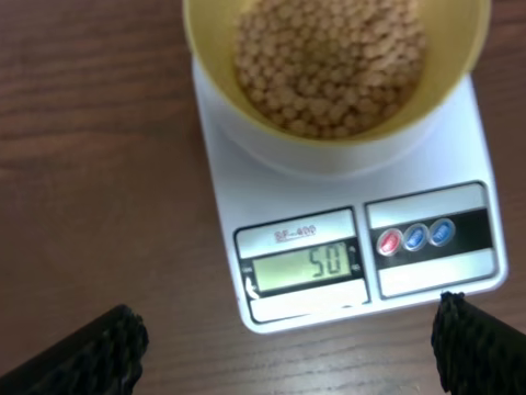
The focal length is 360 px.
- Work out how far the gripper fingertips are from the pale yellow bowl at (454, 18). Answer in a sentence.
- Right now, the pale yellow bowl is 14.5 cm from the gripper tips.
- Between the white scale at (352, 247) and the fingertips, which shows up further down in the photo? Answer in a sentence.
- The fingertips are further down in the photo.
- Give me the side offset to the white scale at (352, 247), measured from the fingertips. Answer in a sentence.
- Lining my fingers up with the white scale takes a sideways move of 3.6 cm to the right.
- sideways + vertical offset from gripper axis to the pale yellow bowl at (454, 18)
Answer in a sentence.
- In gripper coordinates, pointing the fingers straight at the pale yellow bowl at (454, 18) calls for a shift of 7.2 cm to the right and 7.5 cm up.
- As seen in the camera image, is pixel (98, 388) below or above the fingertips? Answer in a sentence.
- Pixel (98, 388) appears below the fingertips in the camera image.
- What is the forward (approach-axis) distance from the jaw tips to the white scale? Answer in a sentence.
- In the gripper's forward direction, the gap from the tips to the white scale measures 9.5 cm.
